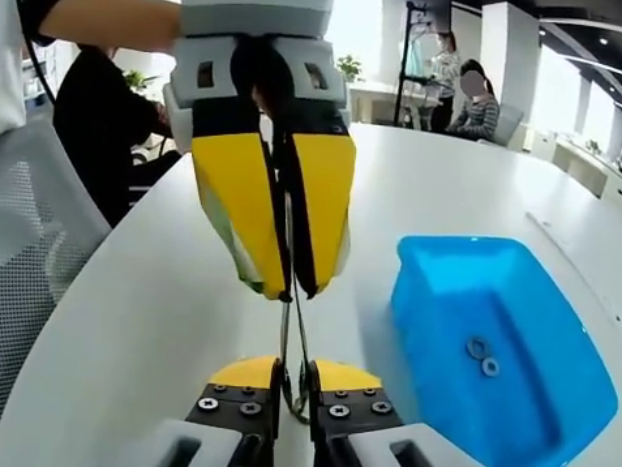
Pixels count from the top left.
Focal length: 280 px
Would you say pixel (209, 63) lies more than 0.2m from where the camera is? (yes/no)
No.

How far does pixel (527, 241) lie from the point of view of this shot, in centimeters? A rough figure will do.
28cm.

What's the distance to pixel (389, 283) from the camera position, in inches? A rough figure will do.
8in.

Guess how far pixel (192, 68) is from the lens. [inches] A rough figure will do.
4in.

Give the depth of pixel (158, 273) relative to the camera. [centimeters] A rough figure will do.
20cm.

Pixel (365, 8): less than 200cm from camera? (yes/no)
No.

